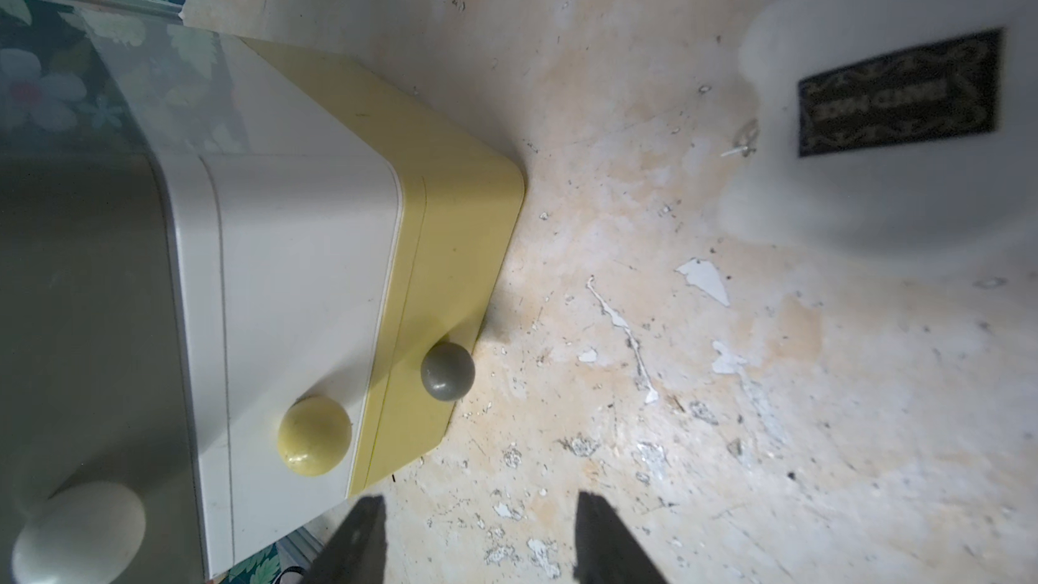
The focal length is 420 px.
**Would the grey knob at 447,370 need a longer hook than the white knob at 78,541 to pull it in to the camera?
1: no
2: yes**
2

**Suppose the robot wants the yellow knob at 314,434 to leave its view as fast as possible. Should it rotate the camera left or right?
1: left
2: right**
2

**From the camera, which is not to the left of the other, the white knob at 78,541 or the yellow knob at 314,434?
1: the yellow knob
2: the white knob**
1

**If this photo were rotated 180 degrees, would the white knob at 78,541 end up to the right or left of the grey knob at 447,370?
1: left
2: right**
2

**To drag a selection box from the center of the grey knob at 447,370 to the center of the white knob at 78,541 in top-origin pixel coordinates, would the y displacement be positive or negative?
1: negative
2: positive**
2

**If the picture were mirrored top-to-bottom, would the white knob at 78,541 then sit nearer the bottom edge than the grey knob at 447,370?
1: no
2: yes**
1

